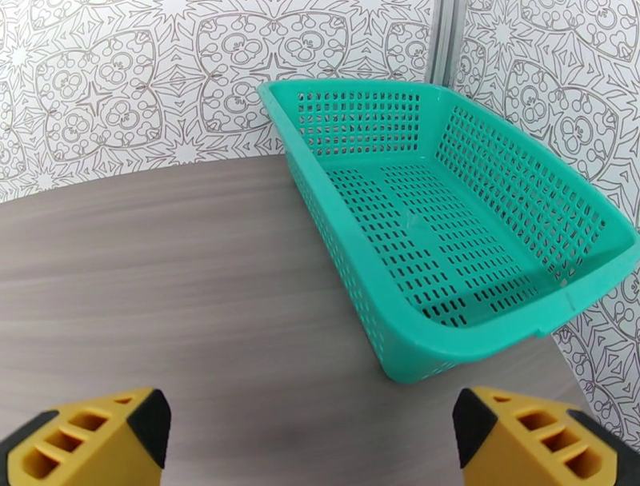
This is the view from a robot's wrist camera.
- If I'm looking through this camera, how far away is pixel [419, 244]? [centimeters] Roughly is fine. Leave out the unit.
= 30
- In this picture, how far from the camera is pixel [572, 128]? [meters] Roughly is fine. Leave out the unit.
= 0.24
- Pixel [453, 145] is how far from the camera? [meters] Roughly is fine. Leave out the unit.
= 0.39
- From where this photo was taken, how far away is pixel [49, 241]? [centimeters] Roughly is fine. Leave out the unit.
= 28
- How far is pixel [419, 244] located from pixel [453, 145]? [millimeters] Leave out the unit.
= 176
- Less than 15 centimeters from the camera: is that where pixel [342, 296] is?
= No
